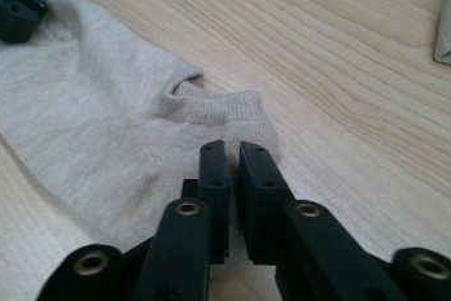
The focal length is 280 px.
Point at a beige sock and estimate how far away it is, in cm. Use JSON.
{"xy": [104, 114], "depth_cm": 11.0}
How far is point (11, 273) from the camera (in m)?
0.098
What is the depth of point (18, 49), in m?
0.132
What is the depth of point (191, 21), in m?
0.163
